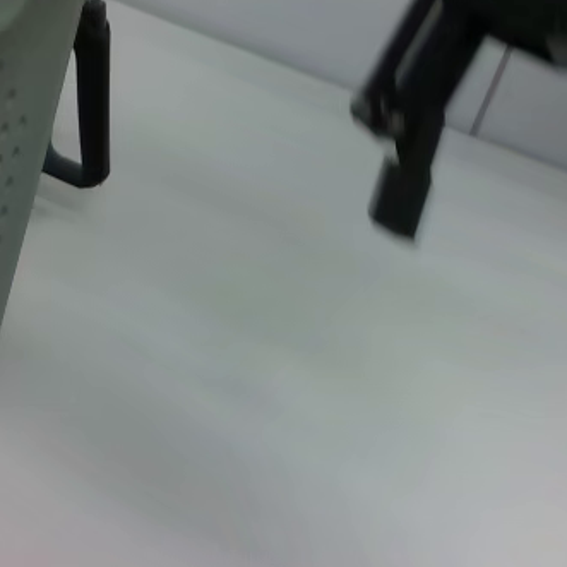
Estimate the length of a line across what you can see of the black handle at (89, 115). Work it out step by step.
Physical span ~ 7.8 cm
Edge pixels: (72, 186), (111, 29)
Span in pixels = sqrt((111 - 72)**2 + (186 - 29)**2) = 162 px
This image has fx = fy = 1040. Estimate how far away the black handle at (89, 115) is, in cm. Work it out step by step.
Depth = focal length * physical span / span in pixels = 1040 * 7.8 / 162 = 50.1 cm
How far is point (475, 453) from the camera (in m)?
0.45
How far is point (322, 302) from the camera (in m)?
0.54
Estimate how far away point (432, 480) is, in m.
0.42
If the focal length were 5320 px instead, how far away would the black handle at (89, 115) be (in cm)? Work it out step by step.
Depth = focal length * physical span / span in pixels = 5320 * 7.8 / 162 = 256.1 cm
